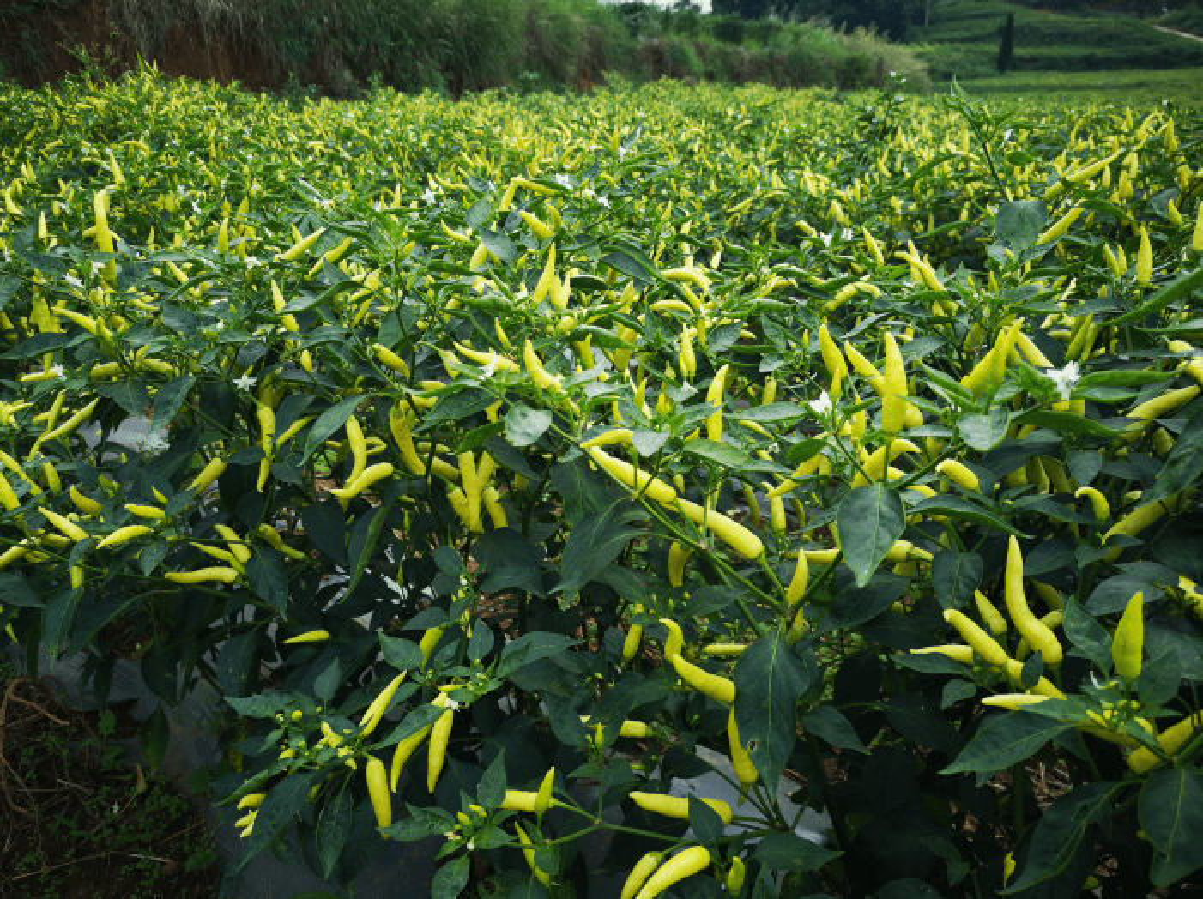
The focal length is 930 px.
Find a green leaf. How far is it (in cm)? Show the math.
Position in the image: (769, 702)
Edge pixels: (766, 781), (774, 632)
Apparent size = sqrt((774 - 766)^2 + (781 - 632)^2) = 149 px
True size: about 7.7 cm
Depth = focal length * true size / apparent size = 930 * 7.7 / 149 = 48.1 cm
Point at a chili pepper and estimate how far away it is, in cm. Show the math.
Position in the image: (1023, 611)
Edge pixels: (1011, 536), (1051, 666)
Apparent size = sqrt((1051 - 1011)^2 + (666 - 536)^2) = 136 px
True size: about 7.2 cm
Depth = focal length * true size / apparent size = 930 * 7.2 / 136 = 49.2 cm
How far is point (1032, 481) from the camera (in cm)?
62.2
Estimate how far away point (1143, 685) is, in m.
0.43
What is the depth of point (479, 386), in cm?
53.4
